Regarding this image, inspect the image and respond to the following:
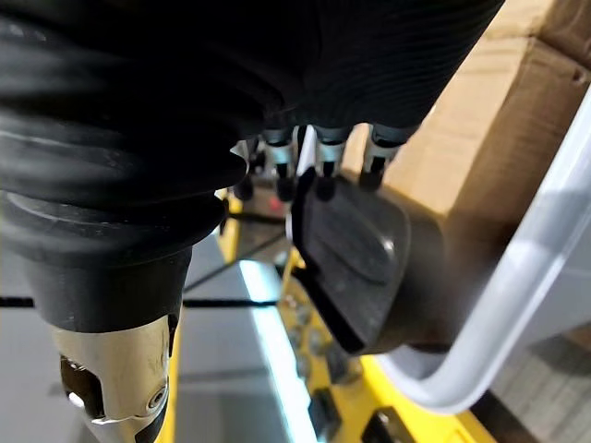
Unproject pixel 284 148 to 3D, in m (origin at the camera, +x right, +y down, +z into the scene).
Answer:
(-0.003, -0.039, 0.128)

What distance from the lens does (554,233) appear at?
170mm

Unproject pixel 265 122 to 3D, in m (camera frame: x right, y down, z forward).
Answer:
(-0.006, -0.028, 0.069)

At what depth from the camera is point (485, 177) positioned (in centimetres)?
19.1

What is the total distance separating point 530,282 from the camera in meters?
0.18

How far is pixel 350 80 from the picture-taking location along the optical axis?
63 mm

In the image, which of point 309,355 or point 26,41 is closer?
point 26,41

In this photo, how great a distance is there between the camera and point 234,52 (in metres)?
0.04

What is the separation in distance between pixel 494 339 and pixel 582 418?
55.3 centimetres

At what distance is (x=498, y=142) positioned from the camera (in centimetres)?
18.2

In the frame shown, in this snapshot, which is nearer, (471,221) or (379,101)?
(379,101)

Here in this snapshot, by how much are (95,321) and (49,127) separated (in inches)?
1.65

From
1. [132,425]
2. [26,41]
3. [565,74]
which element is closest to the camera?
[26,41]

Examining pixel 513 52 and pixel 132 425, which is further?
pixel 513 52

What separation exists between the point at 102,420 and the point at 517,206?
25.8 centimetres

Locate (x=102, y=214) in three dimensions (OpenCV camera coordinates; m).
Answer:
(-0.036, -0.004, 0.052)

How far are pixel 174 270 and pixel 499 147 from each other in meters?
0.21

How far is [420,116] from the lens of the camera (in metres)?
0.08

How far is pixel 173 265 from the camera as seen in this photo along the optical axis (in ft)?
0.23

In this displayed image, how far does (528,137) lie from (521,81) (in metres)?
0.04

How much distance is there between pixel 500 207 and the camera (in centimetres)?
19.9

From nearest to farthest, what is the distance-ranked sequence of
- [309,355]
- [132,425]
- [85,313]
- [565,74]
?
[85,313] → [132,425] → [565,74] → [309,355]

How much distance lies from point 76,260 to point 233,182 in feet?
0.12
